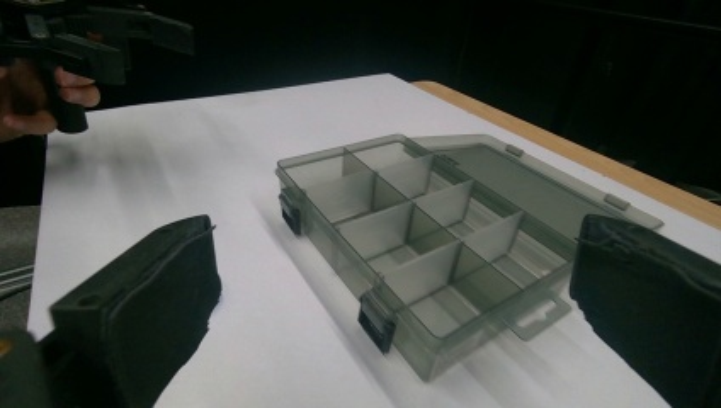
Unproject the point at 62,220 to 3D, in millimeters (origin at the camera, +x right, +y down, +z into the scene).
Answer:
(-234, 13, 288)

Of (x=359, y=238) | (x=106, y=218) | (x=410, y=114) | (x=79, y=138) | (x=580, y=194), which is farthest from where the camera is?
(x=410, y=114)

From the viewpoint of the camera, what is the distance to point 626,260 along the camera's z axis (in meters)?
0.071

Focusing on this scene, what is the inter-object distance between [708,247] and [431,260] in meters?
0.267

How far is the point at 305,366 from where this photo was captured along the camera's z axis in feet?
0.666

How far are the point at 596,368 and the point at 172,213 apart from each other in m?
0.318

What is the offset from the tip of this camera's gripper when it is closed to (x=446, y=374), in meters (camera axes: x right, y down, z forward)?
(0.039, 0.089, 0.092)

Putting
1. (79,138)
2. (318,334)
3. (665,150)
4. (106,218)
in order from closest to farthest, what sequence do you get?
(318,334), (106,218), (79,138), (665,150)

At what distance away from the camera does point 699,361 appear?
0.060m

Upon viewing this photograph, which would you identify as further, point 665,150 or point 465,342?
point 665,150

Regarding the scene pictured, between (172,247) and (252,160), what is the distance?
12.82 inches

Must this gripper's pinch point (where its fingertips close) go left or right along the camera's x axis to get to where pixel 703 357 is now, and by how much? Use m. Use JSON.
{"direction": "right", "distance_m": 0.047}

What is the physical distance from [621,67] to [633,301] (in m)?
1.696

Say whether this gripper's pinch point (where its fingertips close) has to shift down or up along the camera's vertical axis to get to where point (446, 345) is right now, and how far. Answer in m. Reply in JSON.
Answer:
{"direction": "down", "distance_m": 0.061}

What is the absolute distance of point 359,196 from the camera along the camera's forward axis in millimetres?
303

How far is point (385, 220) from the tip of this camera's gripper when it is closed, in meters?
0.147

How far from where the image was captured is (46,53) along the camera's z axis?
23.6 centimetres

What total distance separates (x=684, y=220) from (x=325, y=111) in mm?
412

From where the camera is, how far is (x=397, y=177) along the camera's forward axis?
317 mm

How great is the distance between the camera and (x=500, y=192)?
352 millimetres

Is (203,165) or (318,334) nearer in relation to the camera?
(318,334)

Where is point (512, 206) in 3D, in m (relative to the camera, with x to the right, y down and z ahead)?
(0.112, 0.002, 0.271)

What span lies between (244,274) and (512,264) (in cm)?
19.6

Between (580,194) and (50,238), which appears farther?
(580,194)

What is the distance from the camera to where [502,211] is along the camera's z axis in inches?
11.00

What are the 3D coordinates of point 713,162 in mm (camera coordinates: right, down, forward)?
(1462, -172, 1521)

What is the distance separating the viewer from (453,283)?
0.827 ft
